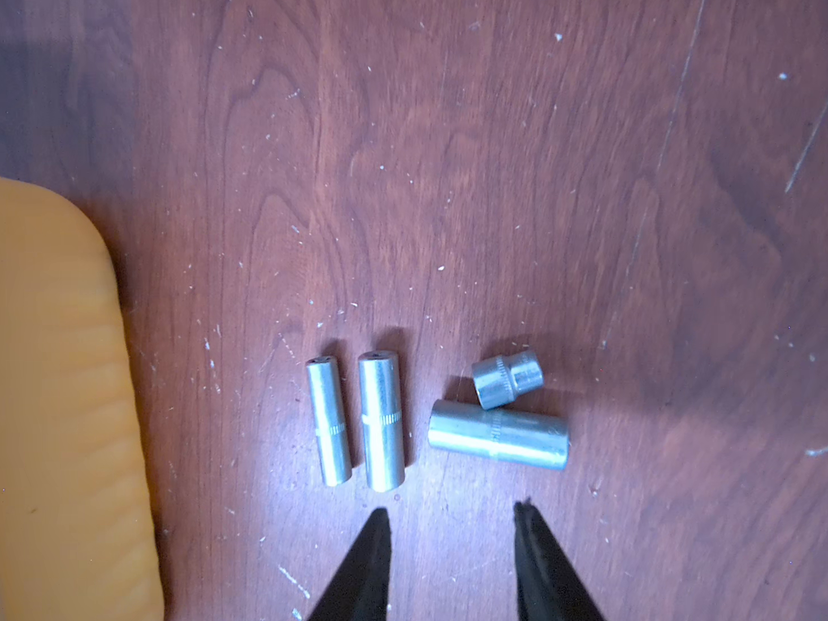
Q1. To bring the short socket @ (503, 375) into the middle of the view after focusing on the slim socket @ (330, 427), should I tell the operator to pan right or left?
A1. right

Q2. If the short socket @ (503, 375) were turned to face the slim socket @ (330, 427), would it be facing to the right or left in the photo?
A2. left

